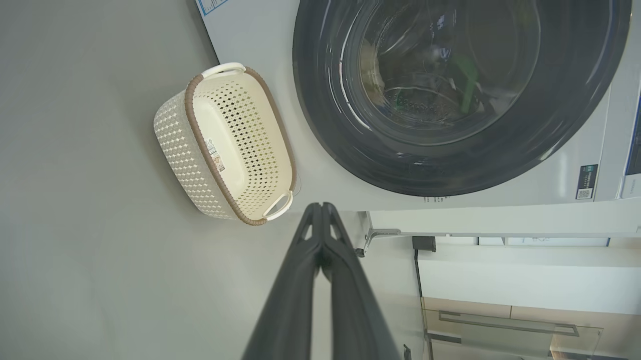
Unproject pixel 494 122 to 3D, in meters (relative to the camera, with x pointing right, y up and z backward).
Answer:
(0.289, 0.088, -0.399)

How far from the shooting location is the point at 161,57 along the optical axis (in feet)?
1.649

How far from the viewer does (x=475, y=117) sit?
41.6 cm

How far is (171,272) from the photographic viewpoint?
17.92 inches

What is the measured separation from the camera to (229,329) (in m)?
0.555

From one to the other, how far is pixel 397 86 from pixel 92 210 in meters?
0.557

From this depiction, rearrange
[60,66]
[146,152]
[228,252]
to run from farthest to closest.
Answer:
[228,252]
[146,152]
[60,66]

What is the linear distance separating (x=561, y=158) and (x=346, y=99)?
381 millimetres

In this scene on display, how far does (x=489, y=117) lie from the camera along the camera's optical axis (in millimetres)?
405

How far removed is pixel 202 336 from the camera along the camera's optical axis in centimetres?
48.9

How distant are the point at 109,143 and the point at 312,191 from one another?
396 mm

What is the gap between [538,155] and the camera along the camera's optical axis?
0.369m

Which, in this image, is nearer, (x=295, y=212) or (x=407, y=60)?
(x=407, y=60)

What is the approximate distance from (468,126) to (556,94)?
122mm

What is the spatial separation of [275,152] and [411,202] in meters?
0.323

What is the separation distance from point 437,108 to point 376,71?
0.137 m

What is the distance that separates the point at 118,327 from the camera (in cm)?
36.3

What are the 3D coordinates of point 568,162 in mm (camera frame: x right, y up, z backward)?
(410, 22, -387)

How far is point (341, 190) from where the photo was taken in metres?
0.561

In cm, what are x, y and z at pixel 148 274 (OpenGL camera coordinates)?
(-29.8, -17.3, -41.8)

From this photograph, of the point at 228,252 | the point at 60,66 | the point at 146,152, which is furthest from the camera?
the point at 228,252

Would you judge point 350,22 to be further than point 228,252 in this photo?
No
